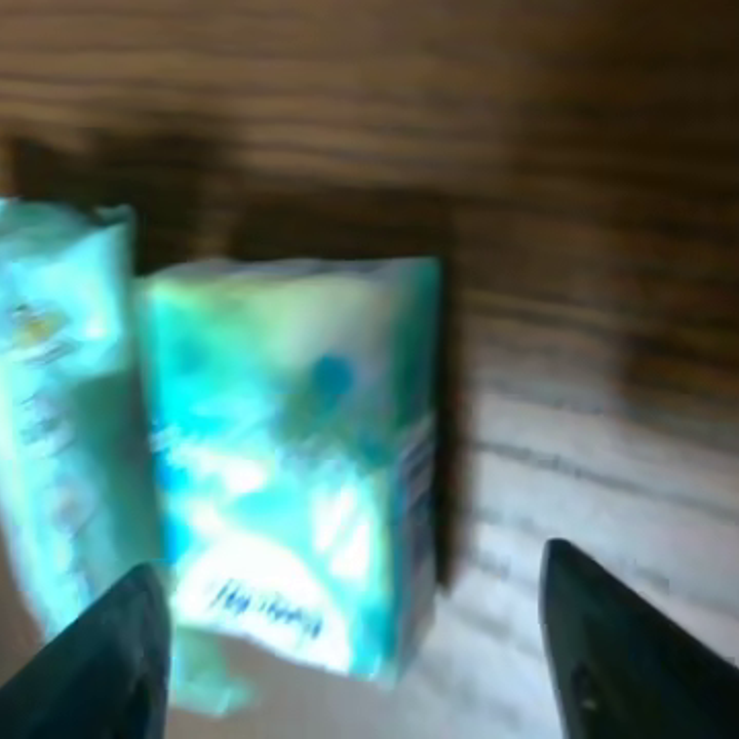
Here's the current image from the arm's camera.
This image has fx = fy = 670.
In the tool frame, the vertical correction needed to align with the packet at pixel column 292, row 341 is 0.03 m up.
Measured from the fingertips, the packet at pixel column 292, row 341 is 0.04 m away.
